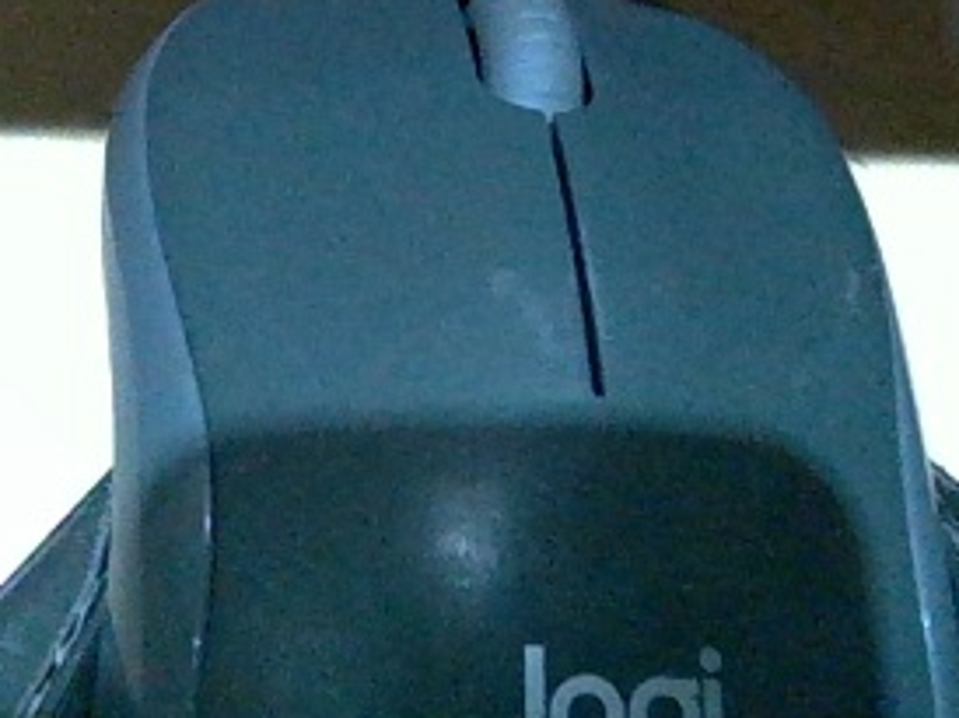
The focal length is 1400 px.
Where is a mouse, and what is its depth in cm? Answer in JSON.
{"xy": [526, 698], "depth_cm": 7.4}
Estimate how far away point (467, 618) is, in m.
0.076
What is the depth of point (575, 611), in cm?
7.7
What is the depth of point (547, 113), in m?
0.096
